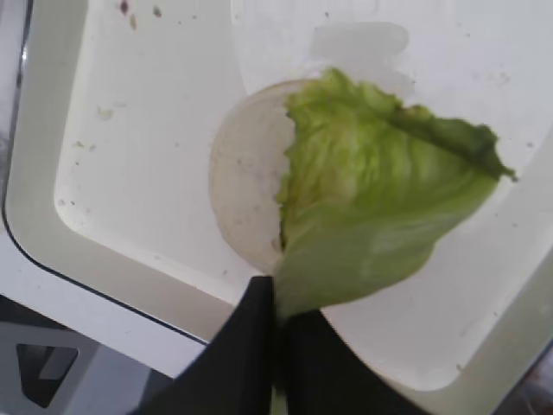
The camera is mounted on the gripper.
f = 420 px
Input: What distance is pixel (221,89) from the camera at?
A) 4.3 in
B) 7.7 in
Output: B) 7.7 in
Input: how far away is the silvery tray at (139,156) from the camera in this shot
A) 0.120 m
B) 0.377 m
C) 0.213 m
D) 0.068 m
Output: C) 0.213 m
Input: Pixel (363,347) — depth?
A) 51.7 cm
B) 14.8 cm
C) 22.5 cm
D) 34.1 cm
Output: C) 22.5 cm
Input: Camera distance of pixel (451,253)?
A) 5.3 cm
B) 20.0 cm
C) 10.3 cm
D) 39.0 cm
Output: B) 20.0 cm
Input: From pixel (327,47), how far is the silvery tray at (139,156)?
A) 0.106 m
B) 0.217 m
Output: A) 0.106 m
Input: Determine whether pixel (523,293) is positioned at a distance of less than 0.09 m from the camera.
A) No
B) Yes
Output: A) No
